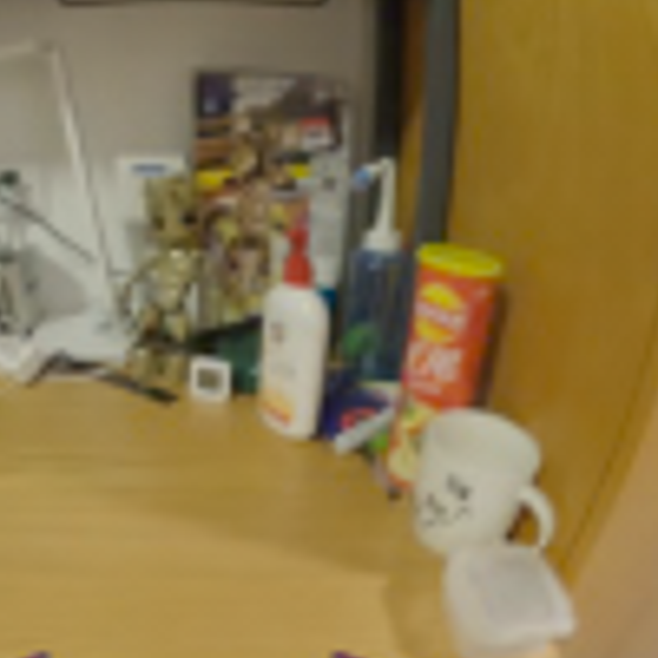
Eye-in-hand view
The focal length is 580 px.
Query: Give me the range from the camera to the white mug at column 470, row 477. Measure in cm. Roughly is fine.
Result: Close to 40 centimetres.
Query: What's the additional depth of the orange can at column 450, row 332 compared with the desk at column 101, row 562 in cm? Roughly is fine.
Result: Around 8 centimetres deeper.
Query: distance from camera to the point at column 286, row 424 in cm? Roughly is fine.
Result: The point at column 286, row 424 sits about 56 centimetres away.
